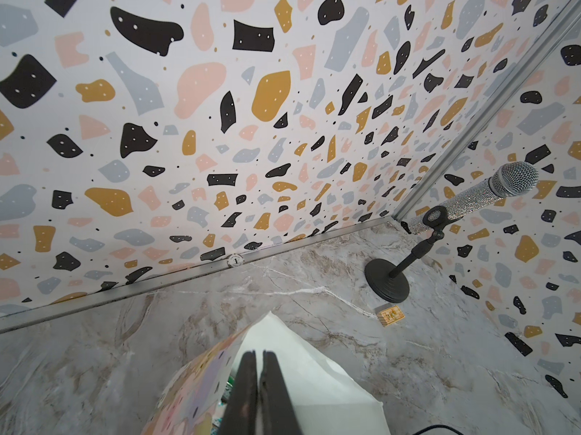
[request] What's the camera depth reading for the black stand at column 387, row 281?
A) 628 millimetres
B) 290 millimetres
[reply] A)
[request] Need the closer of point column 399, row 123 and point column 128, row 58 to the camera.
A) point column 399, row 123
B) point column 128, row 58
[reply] B)
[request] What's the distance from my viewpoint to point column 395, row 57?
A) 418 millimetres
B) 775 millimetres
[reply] A)
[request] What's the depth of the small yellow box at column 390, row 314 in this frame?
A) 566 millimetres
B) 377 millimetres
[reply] A)
